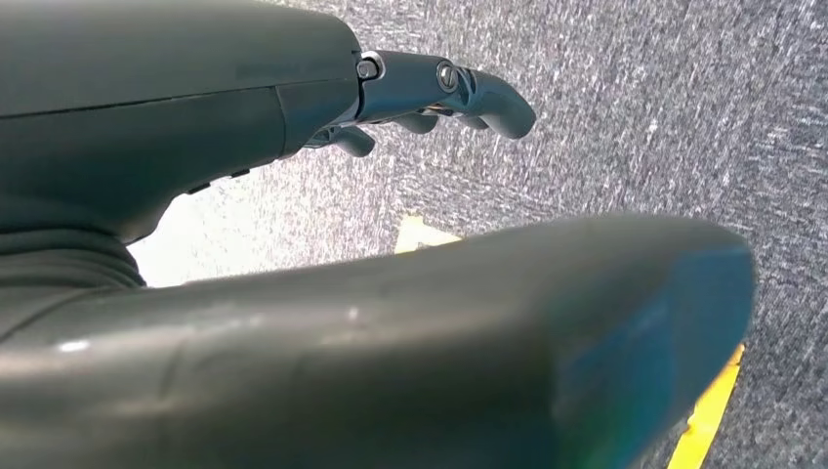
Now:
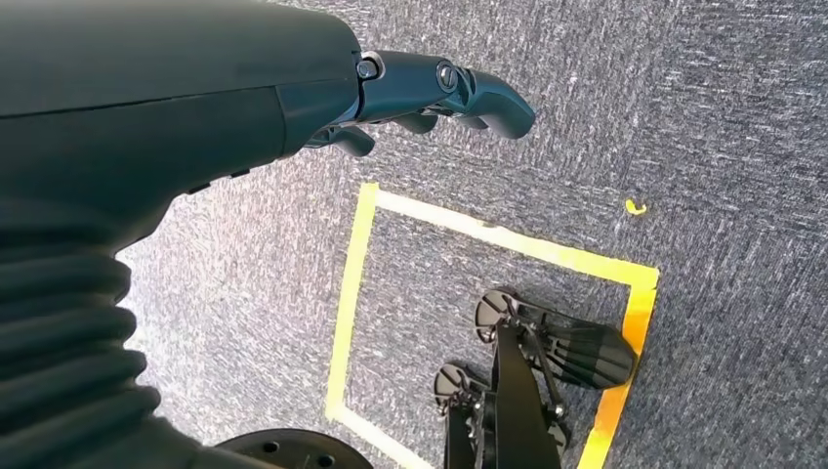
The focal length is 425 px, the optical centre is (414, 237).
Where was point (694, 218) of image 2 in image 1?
[793, 294]
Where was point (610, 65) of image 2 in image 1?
[699, 116]
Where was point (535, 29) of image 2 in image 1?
[610, 69]
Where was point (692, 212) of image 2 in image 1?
[791, 287]
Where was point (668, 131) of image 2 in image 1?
[766, 194]
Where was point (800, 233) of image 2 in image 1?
out of view
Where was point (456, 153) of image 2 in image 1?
[511, 195]
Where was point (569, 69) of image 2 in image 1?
[649, 116]
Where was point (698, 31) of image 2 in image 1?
[813, 85]
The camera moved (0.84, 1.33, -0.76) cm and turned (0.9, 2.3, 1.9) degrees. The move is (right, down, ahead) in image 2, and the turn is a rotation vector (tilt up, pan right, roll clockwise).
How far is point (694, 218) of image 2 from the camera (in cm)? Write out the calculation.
Match in image 1: (793, 294)
Lens distortion: small
Corrected for the turn = (793, 294) rotated by (-0.9, -2.3, -1.9) degrees = (766, 287)
Shift in x = 766 − 694 = 72 px
Pixels from centre = 766 − 414 = 352 px
Depth = (focal length × move right − pixels from centre × move ahead) ÷ shift = (425 × 0.84 − 352 × (-0.76)) ÷ 72 = (357 − (-267.52)) ÷ 72 = 624.52 ÷ 72 = 8.7 cm
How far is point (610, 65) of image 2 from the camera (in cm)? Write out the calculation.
Match in image 1: (699, 116)
Lens distortion: small
Corrected for the turn = (699, 116) rotated by (-0.9, -2.3, -1.9) degrees = (670, 117)
Shift in x = 670 − 610 = 60 px
Pixels from centre = 670 − 414 = 256 px
Depth = (focal length × move right − pixels from centre × move ahead) ÷ shift = (425 × 0.84 − 256 × (-0.76)) ÷ 60 = (357 − (-194.56)) ÷ 60 = 551.56 ÷ 60 = 9.2 cm
